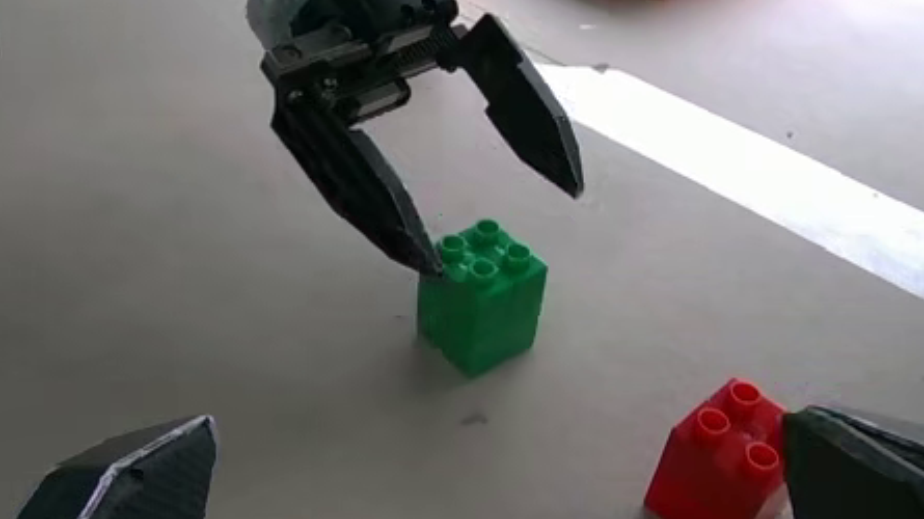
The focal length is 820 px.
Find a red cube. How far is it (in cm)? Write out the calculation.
Location: (723, 470)
Endpoints: (675, 428), (779, 508)
Size in pixels = sqrt((779 - 675)^2 + (508 - 428)^2) = 131 px
Actual size: about 3.5 cm
Depth = focal length * actual size / size in pixels = 820 * 3.5 / 131 = 21.9 cm
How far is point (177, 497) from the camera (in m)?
0.09
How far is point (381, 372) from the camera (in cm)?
27.6
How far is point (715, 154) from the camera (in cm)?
37.3
